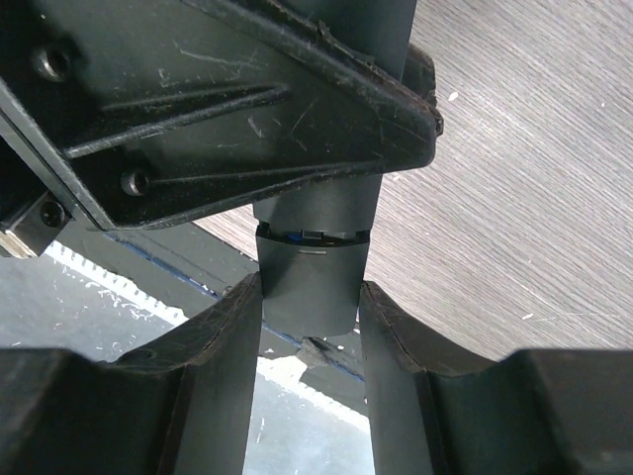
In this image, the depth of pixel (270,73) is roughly 7.7 cm.
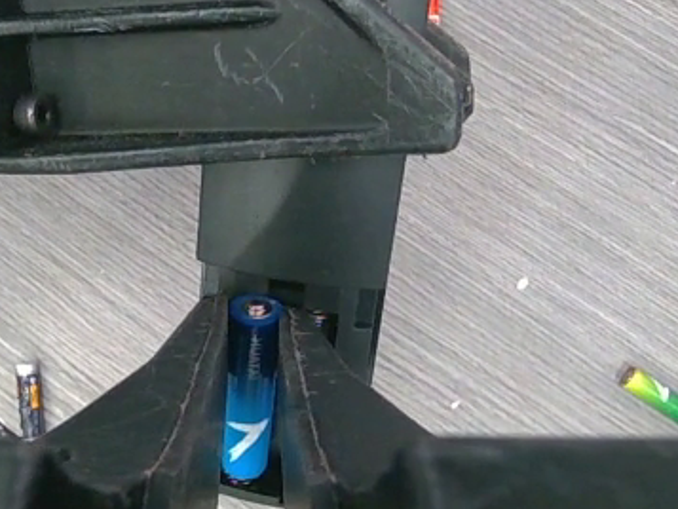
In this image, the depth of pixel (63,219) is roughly 33.8 cm.
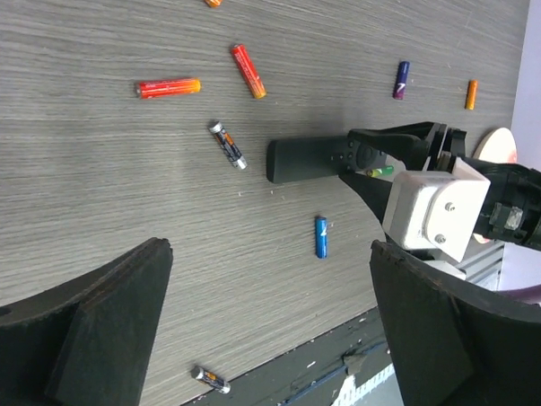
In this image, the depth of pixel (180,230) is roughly 26.9 cm.
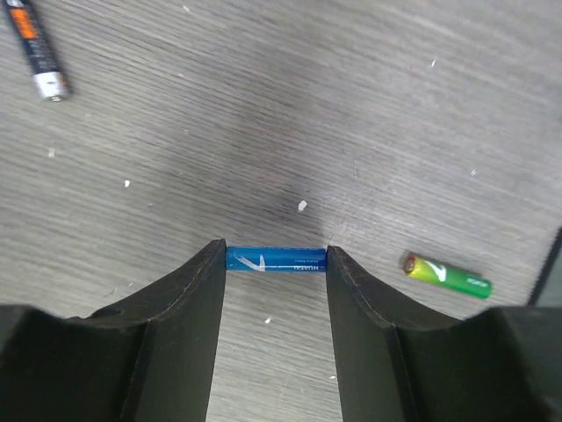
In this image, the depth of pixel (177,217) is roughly 15.9 cm.
